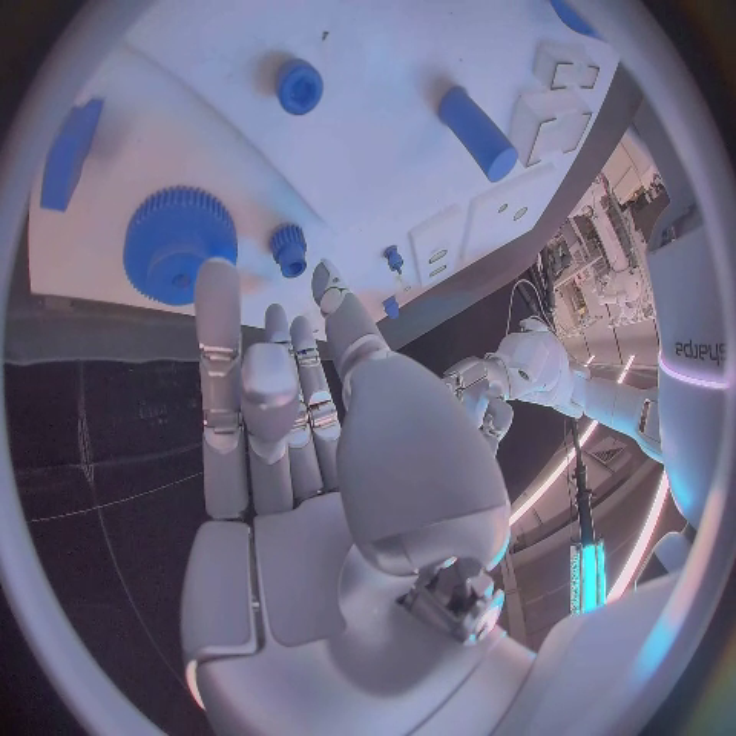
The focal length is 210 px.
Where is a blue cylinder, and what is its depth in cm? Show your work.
Position in the image: (287, 244)
Endpoints: (288, 224), (288, 276)
Apparent size = 276 - 224 = 52 px
Physical size ~ 2.6 cm
Distance = focal length * physical size / apparent size = 210 * 2.6 / 52 = 10.5 cm
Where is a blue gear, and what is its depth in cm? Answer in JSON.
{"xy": [195, 221], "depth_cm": 6.4}
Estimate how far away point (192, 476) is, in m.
0.44
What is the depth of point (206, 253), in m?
0.07
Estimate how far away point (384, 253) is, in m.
0.18
